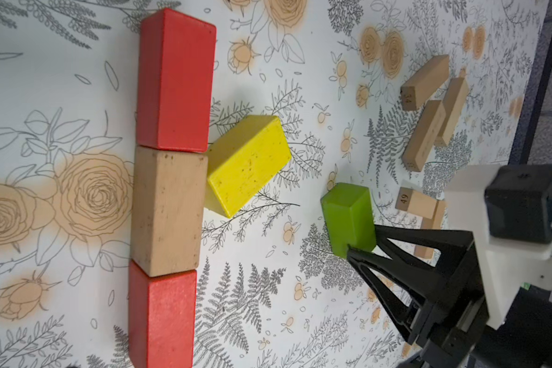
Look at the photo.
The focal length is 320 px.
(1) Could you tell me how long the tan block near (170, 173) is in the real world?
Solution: Best guess, 5.9 centimetres.
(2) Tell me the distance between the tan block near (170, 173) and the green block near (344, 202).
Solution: I'd say 16.7 centimetres.
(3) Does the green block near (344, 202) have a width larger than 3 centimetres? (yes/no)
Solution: Yes.
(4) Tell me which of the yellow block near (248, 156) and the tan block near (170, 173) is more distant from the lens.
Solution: The yellow block is farther.
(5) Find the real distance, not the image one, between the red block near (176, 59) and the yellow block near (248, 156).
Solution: Best guess: 6.2 centimetres.
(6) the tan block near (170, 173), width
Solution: My estimate is 3.7 centimetres.
